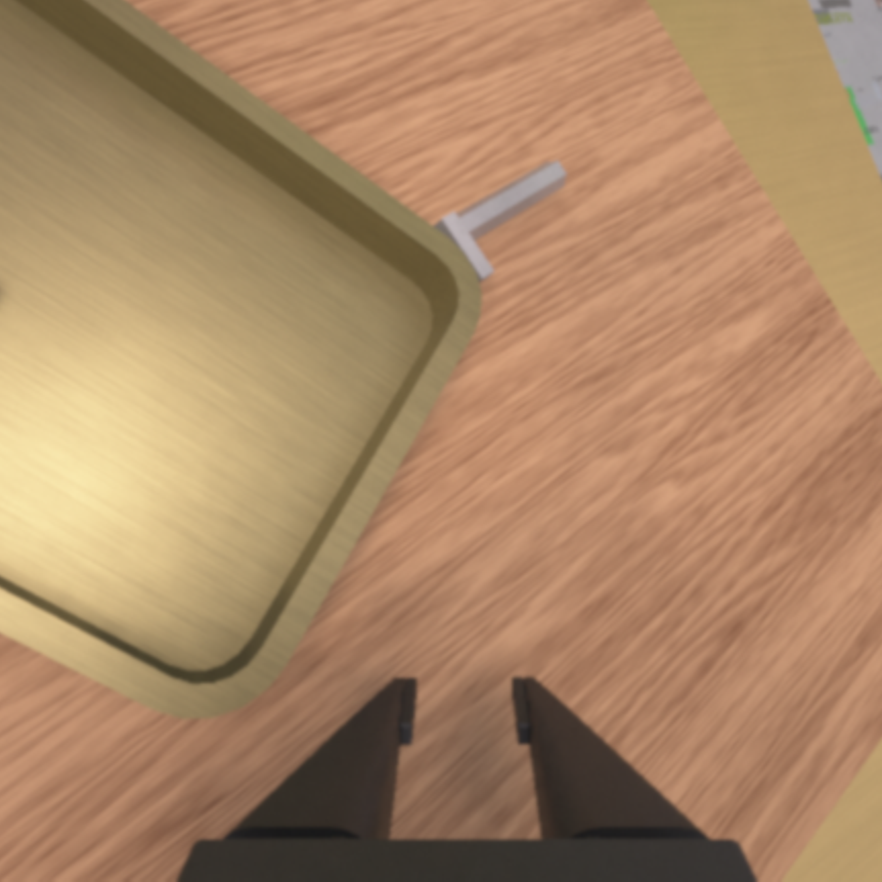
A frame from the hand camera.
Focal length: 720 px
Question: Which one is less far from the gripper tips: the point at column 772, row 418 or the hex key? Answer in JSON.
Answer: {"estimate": "hex key"}

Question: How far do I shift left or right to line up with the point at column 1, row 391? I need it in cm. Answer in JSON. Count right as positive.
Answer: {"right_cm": -10.3}

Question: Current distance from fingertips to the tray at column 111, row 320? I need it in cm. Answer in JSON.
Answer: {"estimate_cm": 11.8}

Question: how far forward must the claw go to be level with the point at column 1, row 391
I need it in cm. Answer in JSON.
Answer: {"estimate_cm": 0.9}

